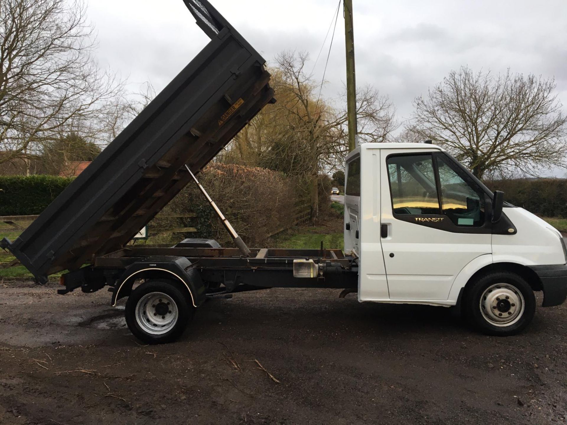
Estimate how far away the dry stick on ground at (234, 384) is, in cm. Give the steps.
Edges: (217, 375), (252, 396)
Real span ~ 36.8 cm
Apparent span = sqrt((252 - 217)**2 + (396 - 375)**2) = 41 px
Focal length ~ 380 px
Depth = focal length * real span / apparent span = 380 * 36.8 / 41 = 341.1 cm
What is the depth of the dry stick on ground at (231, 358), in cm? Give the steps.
Edges: (220, 341), (238, 370)
Real span ~ 35.1 cm
Apparent span = sqrt((238 - 220)**2 + (370 - 341)**2) = 34 px
Depth = focal length * real span / apparent span = 380 * 35.1 / 34 = 392.3 cm
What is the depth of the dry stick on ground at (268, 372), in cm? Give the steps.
Edges: (254, 360), (278, 383)
Real span ~ 32.0 cm
Apparent span = sqrt((278 - 254)**2 + (383 - 360)**2) = 33 px
Depth = focal length * real span / apparent span = 380 * 32.0 / 33 = 368.5 cm
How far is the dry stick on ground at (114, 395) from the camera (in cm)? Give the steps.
Edges: (103, 381), (127, 403)
Real span ~ 27.9 cm
Apparent span = sqrt((127 - 103)**2 + (403 - 381)**2) = 33 px
Depth = focal length * real span / apparent span = 380 * 27.9 / 33 = 321.3 cm
